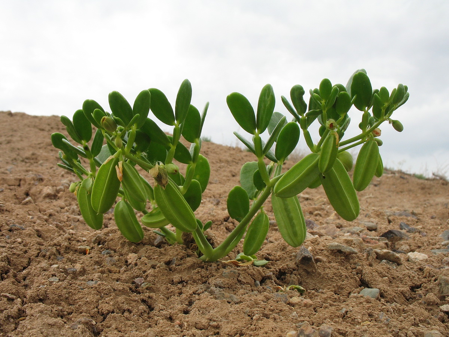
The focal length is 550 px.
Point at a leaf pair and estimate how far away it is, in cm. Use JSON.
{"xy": [248, 110], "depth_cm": 26.9}
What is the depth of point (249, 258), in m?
0.32
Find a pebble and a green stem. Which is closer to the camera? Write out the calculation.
Pebble: at (388, 256), depth: about 32.5 cm
Green stem: at (238, 230), depth: about 29.2 cm
Depths: 29.2 < 32.5
Closer: green stem
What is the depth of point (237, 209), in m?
0.30
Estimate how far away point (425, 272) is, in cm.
31.6
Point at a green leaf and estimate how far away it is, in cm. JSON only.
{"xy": [265, 108], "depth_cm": 26.8}
